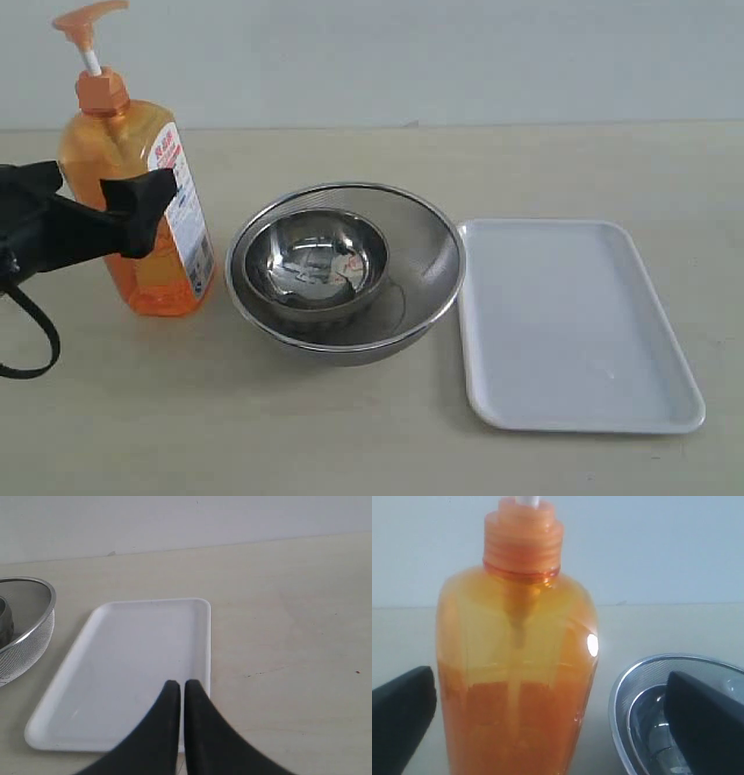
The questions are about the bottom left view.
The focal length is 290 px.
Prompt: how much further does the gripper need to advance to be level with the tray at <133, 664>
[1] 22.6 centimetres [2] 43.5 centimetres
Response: 1

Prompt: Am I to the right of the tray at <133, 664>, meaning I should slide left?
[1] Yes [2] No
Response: 1

